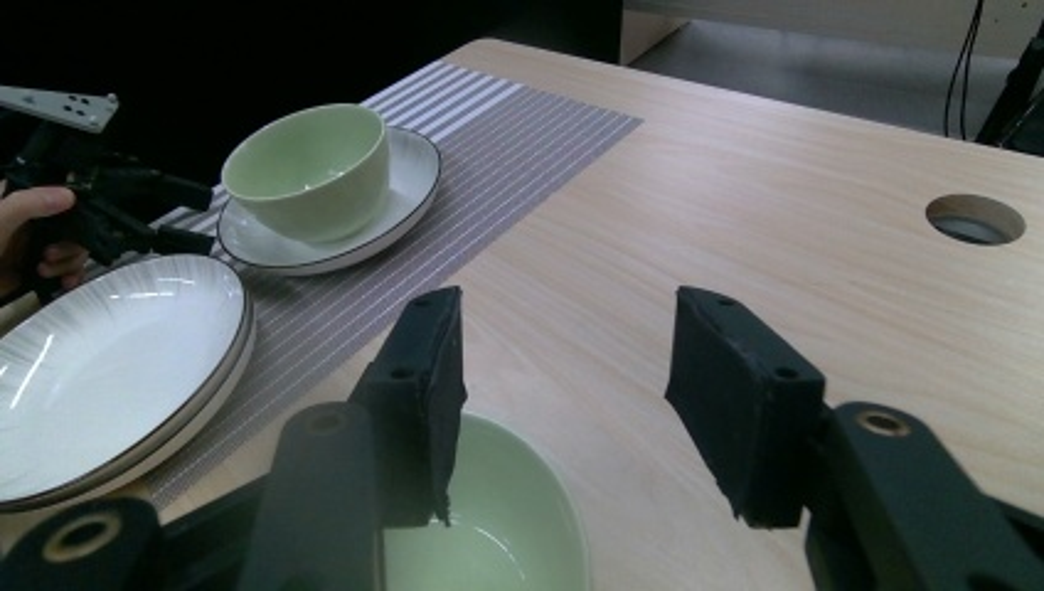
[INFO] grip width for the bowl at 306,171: 119 millimetres.
